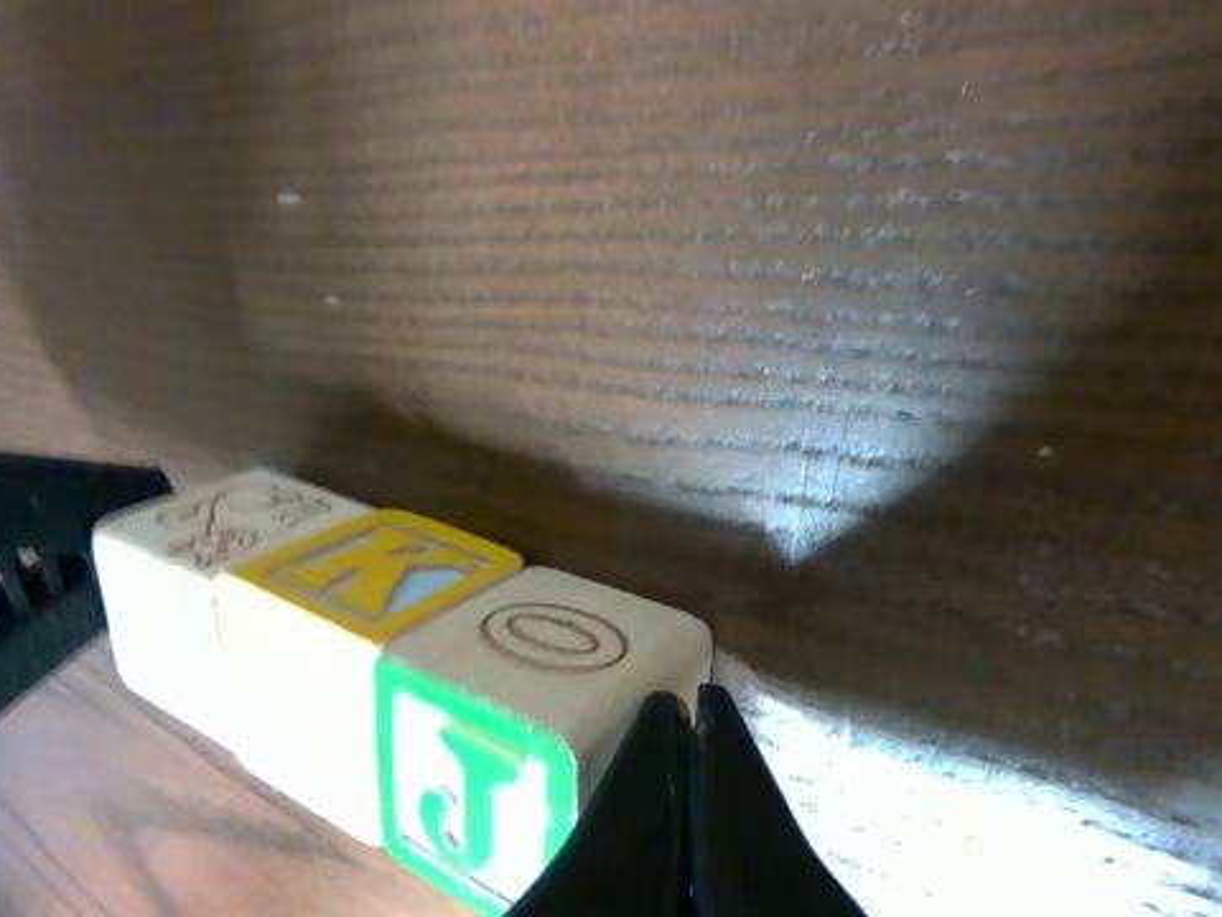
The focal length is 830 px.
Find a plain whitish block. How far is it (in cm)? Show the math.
Pixel: (164, 543)
Endpoints: (129, 689), (259, 470)
Span in pixels = √((259 - 129)² + (689 - 470)²) = 255 px
True span ≈ 3.8 cm
Depth = focal length · true span / span in pixels = 830 · 3.8 / 255 = 12.4 cm
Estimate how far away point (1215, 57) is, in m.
0.068
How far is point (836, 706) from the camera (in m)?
0.100
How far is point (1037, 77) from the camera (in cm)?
7.5
